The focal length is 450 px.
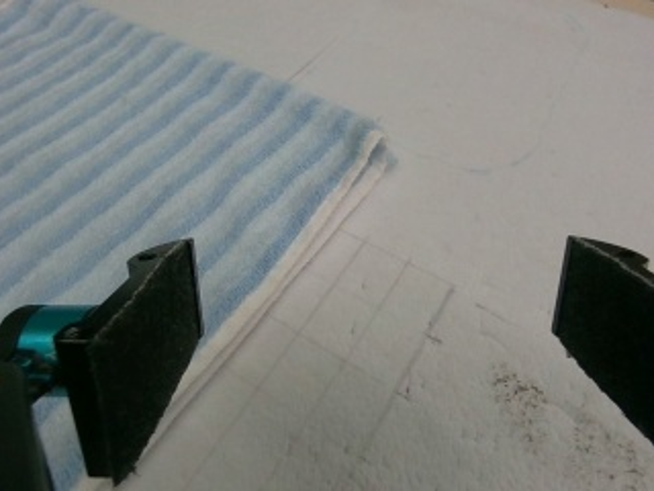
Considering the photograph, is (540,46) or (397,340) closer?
(397,340)

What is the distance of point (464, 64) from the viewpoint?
257 mm

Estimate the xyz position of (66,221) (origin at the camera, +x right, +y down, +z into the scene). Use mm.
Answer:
(-110, -10, 188)

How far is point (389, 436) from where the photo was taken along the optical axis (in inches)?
5.44

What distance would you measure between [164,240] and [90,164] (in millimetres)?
64

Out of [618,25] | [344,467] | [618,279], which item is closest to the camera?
[618,279]

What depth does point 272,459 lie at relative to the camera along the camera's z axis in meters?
0.135

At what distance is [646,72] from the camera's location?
25.2cm

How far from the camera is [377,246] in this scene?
7.13 inches

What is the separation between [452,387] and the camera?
147 mm

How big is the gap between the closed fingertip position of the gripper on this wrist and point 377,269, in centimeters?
6.3

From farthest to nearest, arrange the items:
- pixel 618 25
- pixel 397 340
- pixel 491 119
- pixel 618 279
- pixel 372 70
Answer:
1. pixel 618 25
2. pixel 372 70
3. pixel 491 119
4. pixel 397 340
5. pixel 618 279

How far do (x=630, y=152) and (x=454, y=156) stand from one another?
8.6 cm

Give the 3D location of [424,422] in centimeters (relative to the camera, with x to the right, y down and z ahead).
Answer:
(3.1, 5.6, 14.1)

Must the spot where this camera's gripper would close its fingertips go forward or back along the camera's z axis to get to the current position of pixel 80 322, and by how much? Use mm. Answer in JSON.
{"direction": "back", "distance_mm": 43}

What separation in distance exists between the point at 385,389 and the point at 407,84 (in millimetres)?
170

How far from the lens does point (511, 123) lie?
226 millimetres

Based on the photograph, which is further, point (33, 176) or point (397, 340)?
point (33, 176)

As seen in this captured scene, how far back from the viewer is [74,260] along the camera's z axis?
0.176 m

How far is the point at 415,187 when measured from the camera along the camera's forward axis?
20.0 cm

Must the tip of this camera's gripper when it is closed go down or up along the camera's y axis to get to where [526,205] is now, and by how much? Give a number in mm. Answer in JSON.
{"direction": "up", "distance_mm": 24}

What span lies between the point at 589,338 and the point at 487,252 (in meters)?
0.093

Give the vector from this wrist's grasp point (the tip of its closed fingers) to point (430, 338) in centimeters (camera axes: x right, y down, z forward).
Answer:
(2.7, 2.7, 4.5)

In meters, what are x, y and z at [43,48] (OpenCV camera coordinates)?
(-0.173, -0.121, 0.271)

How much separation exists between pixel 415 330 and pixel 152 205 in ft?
0.404

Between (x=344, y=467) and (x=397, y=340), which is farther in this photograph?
(x=397, y=340)

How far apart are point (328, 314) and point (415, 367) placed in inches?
1.43
